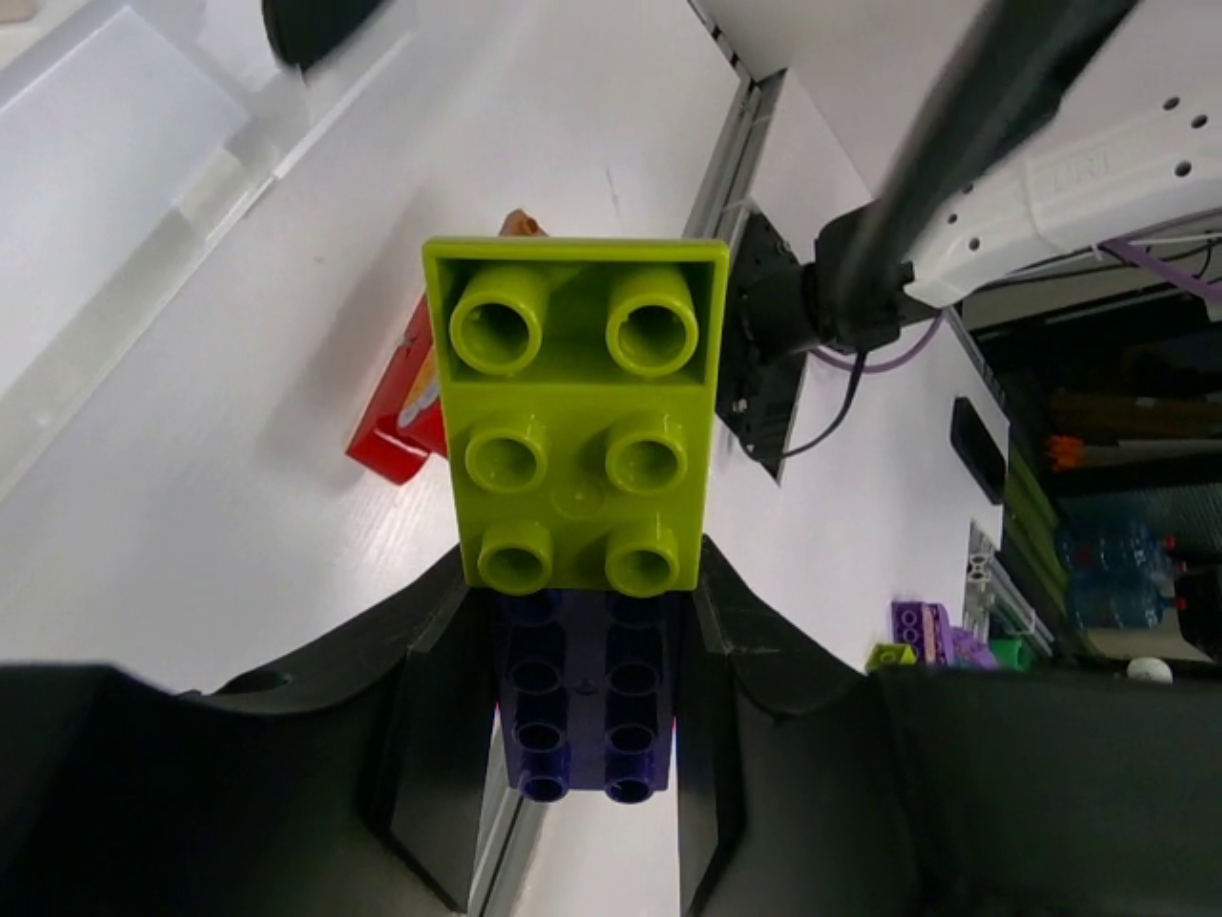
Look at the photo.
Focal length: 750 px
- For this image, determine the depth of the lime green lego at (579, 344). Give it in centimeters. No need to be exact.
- 9 centimeters
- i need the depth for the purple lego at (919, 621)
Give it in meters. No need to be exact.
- 0.71 meters
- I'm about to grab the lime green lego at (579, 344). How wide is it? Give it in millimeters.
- 33 millimeters
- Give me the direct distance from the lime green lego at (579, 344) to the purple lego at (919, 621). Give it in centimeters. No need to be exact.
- 70 centimeters
